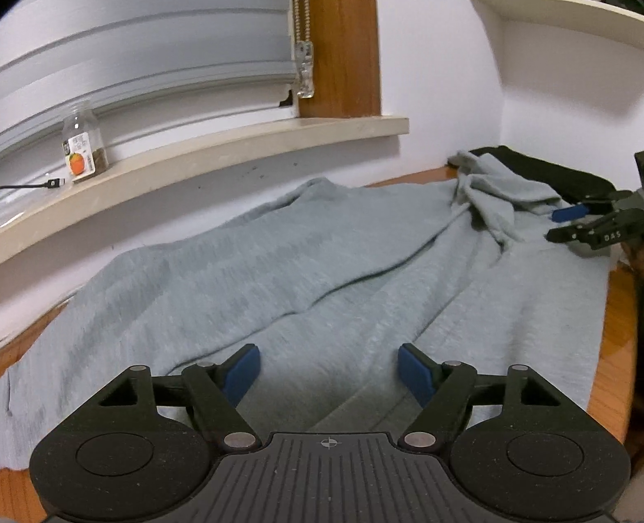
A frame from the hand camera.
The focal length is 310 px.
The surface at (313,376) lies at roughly 16 centimetres from the camera.
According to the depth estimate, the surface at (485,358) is 16 centimetres from the camera.
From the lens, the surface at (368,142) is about 46 centimetres away.
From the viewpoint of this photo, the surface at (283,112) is 45 centimetres away.
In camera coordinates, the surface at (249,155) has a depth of 30 centimetres.
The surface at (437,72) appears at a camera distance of 50 centimetres.
